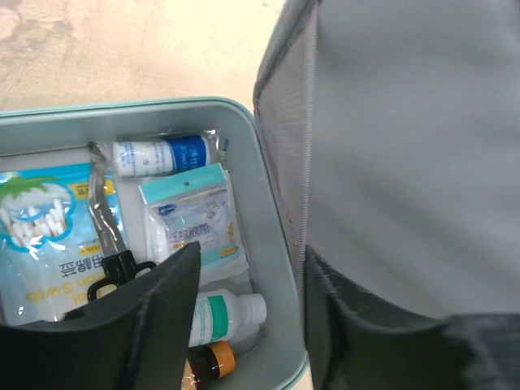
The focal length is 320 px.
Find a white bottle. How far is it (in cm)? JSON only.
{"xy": [223, 312], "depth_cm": 27.8}
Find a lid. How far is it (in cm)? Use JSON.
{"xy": [223, 351], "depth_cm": 28.0}
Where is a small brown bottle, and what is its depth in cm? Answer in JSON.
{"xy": [210, 361], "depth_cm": 27.1}
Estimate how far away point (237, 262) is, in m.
0.314
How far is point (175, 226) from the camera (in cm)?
28.3
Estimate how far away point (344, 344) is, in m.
0.064
